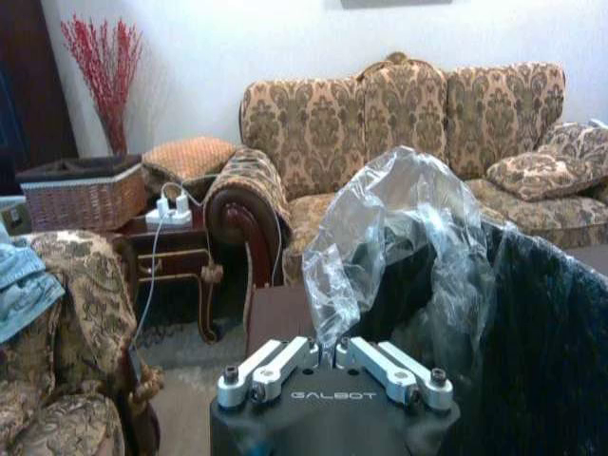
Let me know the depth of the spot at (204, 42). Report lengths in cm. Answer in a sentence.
From the viewpoint of this photo, the spot at (204, 42) is 196.5 centimeters away.

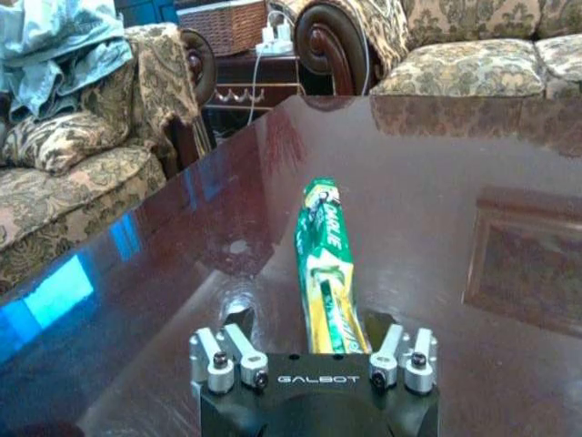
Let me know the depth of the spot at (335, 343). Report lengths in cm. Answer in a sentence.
From the viewpoint of this photo, the spot at (335, 343) is 18.7 centimeters away.

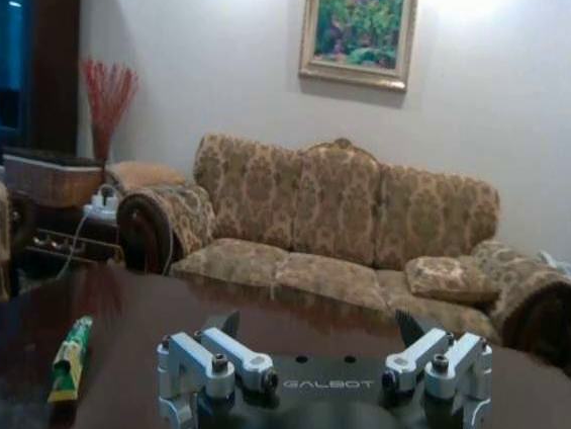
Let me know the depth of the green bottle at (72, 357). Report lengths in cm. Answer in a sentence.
From the viewpoint of this photo, the green bottle at (72, 357) is 68.6 centimeters away.

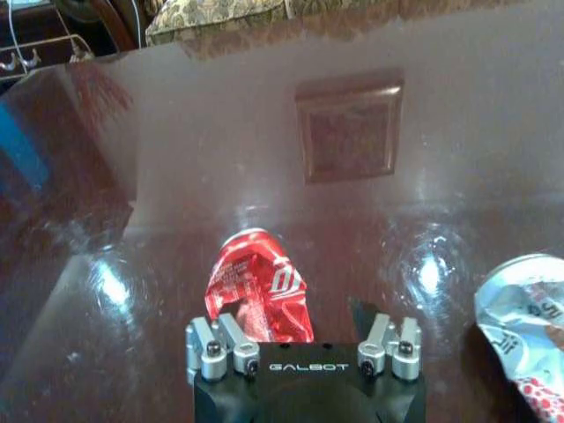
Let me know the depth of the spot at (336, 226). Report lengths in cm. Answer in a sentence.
From the viewpoint of this photo, the spot at (336, 226) is 27.0 centimeters away.

